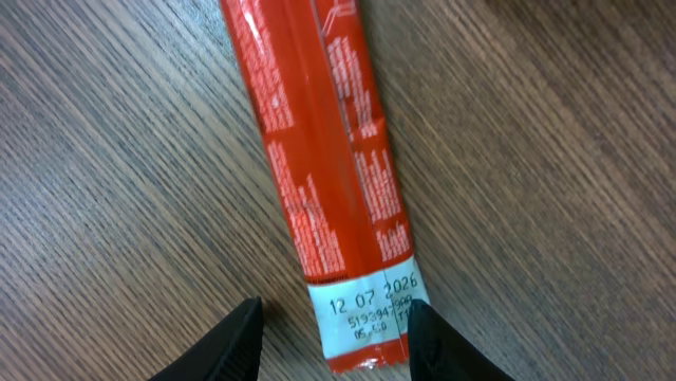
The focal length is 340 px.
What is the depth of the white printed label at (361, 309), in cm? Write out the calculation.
Actual size ≈ 3.2 cm
Opposite edges: (318, 322), (426, 292)
Size in the image = √((426 − 318)² + (322 − 292)²) = 112 px
Distance from the camera = focal length × actual size ÷ size in the image = 340 × 3.2 ÷ 112 = 9.7 cm
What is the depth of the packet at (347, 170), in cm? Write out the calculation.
Actual size ≈ 3.2 cm
Opposite edges: (278, 191), (391, 157)
Size in the image = √((391 − 278)² + (191 − 157)²) = 118 px
Distance from the camera = focal length × actual size ÷ size in the image = 340 × 3.2 ÷ 118 = 9.2 cm
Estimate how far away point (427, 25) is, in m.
0.096
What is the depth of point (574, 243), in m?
0.099
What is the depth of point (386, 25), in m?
0.096
